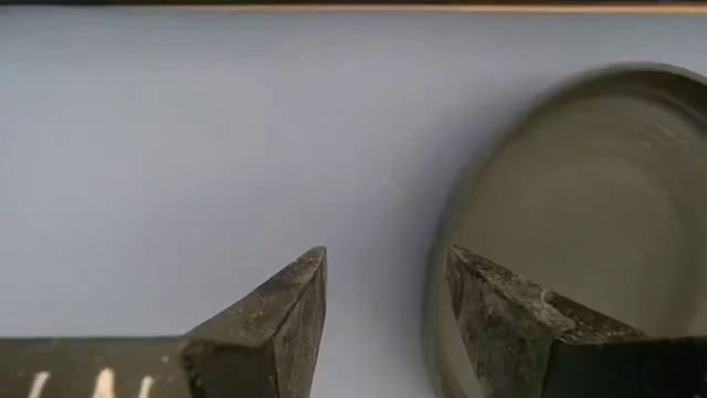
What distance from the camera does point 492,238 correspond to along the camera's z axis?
0.504 feet

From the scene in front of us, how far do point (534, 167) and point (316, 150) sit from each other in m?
0.094

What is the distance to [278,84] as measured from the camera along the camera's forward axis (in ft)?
0.425

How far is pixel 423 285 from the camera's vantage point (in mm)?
152

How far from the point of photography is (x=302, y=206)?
13.6 centimetres

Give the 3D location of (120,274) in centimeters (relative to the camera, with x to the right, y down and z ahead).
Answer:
(-8.1, 2.5, 12.2)

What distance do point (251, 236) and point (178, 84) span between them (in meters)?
0.058

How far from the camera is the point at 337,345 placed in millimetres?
145

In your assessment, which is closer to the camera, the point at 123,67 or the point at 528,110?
the point at 123,67

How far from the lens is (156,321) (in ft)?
0.415

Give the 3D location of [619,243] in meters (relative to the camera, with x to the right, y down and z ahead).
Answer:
(0.125, 0.020, 0.169)

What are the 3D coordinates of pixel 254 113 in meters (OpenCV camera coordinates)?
(-0.037, -0.032, 0.129)

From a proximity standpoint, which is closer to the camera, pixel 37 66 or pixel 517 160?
pixel 37 66

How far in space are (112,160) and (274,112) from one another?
0.056m

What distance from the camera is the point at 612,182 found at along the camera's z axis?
0.540ft

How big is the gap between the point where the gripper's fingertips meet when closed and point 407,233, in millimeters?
41

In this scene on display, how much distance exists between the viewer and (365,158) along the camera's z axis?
0.461 ft

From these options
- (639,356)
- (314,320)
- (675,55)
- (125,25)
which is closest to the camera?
(639,356)

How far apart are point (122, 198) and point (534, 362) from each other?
0.421 ft

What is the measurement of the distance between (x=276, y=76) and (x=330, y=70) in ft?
0.066

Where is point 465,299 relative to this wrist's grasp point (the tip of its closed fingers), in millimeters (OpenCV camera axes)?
(17, 5, -20)

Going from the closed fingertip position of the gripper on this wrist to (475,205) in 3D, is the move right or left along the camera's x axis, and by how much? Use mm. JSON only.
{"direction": "right", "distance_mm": 40}

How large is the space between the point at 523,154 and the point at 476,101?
0.100ft

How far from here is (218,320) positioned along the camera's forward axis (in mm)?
63

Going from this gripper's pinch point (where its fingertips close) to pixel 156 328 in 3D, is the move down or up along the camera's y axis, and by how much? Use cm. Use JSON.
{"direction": "down", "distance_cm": 2.6}

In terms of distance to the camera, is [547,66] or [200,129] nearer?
[200,129]

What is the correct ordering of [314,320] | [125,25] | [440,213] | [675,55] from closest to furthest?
1. [314,320]
2. [125,25]
3. [440,213]
4. [675,55]
